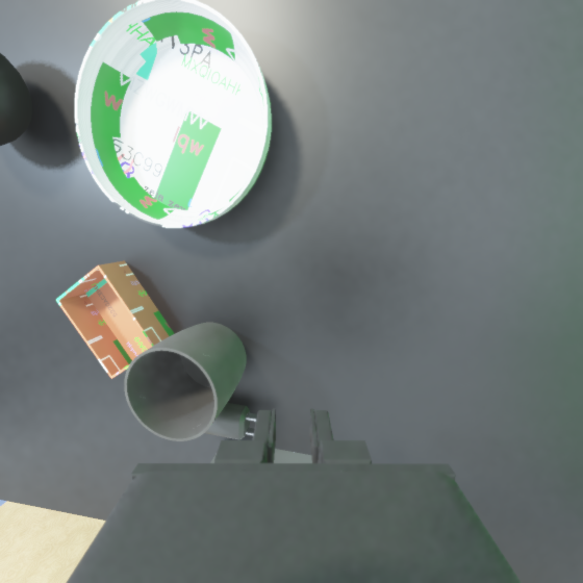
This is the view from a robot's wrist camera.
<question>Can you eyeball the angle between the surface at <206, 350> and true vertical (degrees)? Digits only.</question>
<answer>1</answer>
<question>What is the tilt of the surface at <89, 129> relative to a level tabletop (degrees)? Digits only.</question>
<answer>83</answer>
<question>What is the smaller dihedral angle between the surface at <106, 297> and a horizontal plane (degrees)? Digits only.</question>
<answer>0</answer>
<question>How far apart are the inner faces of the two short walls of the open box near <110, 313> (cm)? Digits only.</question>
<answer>7</answer>
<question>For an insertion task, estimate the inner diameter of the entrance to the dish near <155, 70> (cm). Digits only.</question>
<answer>12</answer>
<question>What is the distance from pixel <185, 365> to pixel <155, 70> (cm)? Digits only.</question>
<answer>21</answer>
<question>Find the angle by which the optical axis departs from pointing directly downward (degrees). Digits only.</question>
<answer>17</answer>
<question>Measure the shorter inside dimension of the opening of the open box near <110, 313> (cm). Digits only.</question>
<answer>5</answer>
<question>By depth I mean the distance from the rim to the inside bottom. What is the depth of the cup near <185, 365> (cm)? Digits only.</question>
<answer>6</answer>
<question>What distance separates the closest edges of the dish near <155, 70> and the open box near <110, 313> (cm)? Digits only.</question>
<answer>5</answer>
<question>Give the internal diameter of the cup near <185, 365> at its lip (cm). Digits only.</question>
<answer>6</answer>
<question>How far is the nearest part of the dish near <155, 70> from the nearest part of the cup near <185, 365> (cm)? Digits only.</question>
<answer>7</answer>
